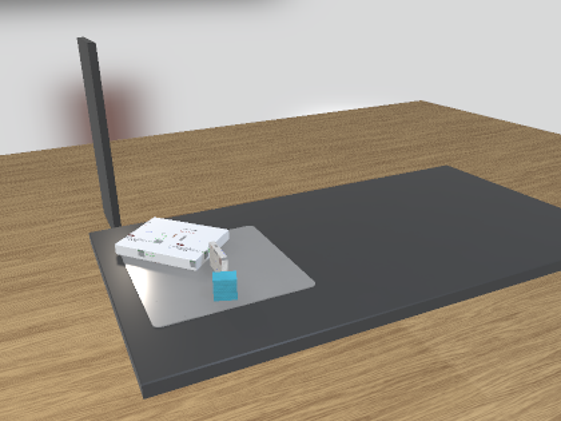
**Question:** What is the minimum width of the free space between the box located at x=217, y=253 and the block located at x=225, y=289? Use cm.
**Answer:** about 3 cm

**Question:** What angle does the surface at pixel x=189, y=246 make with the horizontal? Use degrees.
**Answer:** about 0°

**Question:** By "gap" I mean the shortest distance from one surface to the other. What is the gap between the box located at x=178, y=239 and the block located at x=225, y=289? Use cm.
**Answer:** about 8 cm

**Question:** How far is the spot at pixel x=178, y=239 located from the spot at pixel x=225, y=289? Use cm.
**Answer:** about 21 cm

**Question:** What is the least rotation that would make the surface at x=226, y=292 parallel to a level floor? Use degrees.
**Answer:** about 90°

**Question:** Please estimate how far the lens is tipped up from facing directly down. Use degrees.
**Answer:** about 67°

